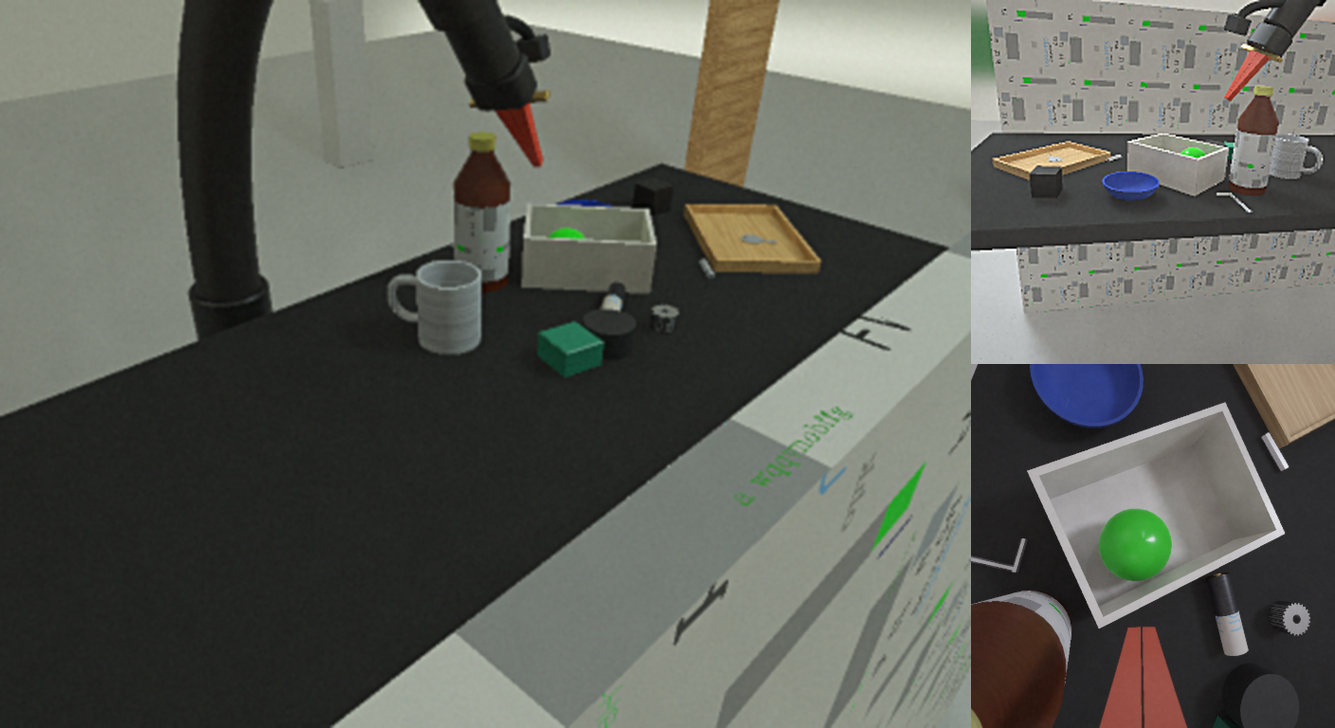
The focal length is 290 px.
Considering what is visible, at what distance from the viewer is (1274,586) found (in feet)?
0.95

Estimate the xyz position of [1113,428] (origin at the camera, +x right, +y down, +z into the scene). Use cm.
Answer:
(-3.6, -10.8, 26.4)

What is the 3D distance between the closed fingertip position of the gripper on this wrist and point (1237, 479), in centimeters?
17.7

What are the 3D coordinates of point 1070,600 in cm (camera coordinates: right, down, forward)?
(-6.9, 4.6, 23.9)

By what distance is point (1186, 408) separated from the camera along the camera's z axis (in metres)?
0.28

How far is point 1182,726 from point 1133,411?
0.27 meters

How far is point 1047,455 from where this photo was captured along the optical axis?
9.70 inches

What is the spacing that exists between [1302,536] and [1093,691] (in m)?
0.25

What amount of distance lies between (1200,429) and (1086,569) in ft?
0.49

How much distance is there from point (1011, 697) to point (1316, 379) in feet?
1.31

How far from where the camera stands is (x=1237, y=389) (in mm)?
301

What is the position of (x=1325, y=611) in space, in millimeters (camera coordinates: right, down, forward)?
(176, 67, 300)

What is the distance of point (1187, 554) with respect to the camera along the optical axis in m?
0.27

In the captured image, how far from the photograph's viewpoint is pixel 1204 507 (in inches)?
10.82

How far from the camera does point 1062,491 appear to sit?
9.23 inches

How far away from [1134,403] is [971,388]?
0.448 feet

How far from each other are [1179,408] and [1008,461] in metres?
0.17

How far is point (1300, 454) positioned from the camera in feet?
1.02

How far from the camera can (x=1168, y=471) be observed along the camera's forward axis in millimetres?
269
